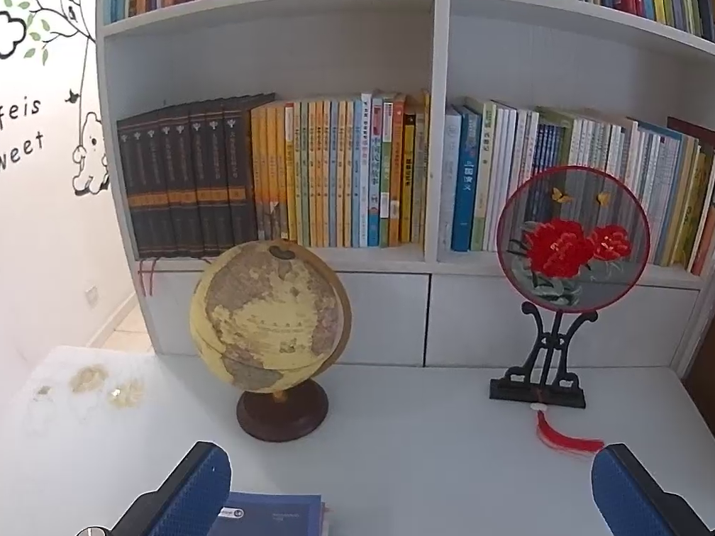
Operator: Pushing it toward the image centre, which direction does the fan stand located at x=516, y=386 go: left or right?
Robot: left
Operator: A person stands in front of the camera, facing it. Which of their hands, left or right, is nearer to the fan stand located at x=516, y=386?
Robot: left
